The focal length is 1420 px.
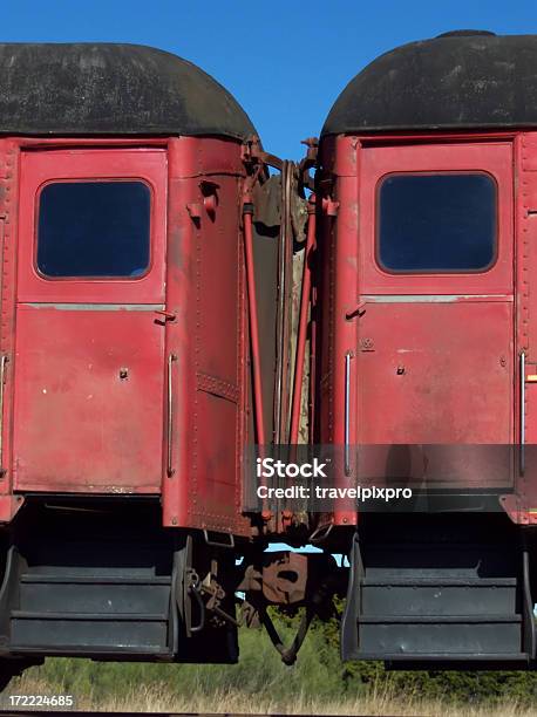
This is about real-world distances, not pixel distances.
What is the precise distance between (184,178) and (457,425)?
2252 mm

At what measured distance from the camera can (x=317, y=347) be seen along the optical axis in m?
9.28

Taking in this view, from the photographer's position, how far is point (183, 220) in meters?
8.71

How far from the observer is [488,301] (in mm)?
8609

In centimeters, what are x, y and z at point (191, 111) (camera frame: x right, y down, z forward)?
(-48, -154, 888)

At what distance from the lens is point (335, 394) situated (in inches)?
340

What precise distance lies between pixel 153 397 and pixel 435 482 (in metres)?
1.77

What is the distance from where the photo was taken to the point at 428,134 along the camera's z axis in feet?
28.6

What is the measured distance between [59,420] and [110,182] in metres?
1.52

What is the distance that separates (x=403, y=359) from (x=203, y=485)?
144 centimetres

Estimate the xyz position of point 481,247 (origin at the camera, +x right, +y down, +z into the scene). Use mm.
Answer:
(1302, -678, 8711)

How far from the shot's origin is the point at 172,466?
843cm

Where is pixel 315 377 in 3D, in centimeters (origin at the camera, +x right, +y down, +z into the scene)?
(31, 13, 927)

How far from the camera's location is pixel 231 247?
9.22 meters

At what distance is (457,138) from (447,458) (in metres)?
1.96

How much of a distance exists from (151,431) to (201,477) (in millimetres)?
406

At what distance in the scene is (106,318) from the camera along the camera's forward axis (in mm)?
8711

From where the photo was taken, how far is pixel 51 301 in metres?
8.79
